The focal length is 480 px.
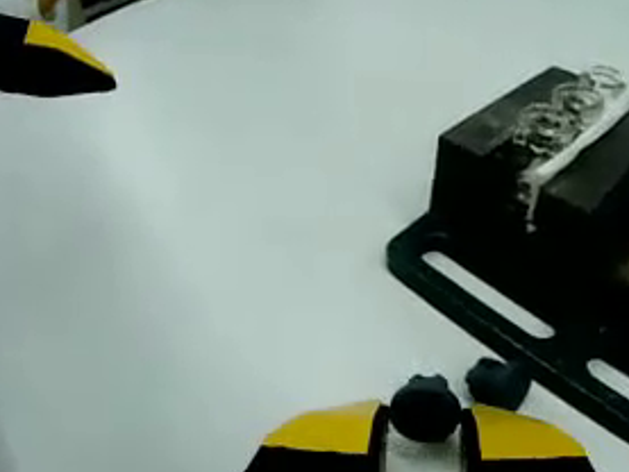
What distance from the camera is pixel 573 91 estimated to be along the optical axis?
149mm

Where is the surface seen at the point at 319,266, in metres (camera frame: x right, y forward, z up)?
(0.002, 0.182, -0.012)

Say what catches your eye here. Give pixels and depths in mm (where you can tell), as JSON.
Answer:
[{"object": "rubber stopper", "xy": [425, 402], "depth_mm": 117}, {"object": "glass vials", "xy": [566, 105]}]

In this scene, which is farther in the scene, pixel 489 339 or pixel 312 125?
pixel 312 125

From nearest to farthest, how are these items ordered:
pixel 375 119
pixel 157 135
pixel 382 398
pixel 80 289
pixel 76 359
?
pixel 382 398, pixel 76 359, pixel 80 289, pixel 375 119, pixel 157 135

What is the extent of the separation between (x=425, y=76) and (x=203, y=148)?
0.453 feet

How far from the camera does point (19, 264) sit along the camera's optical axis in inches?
8.25

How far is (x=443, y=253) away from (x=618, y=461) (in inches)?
3.84

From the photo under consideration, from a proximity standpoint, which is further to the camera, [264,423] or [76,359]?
[76,359]

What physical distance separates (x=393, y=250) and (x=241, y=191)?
82 millimetres

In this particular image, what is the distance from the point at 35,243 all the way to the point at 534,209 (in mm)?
227

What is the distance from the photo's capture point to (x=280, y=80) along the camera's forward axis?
11.56 inches

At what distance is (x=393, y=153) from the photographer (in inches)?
8.78

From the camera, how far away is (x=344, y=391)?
145mm

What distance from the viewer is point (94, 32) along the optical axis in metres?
0.451

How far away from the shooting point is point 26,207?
242mm

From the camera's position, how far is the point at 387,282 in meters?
0.171

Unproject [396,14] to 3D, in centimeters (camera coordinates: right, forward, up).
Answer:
(6.1, 35.1, 17.6)
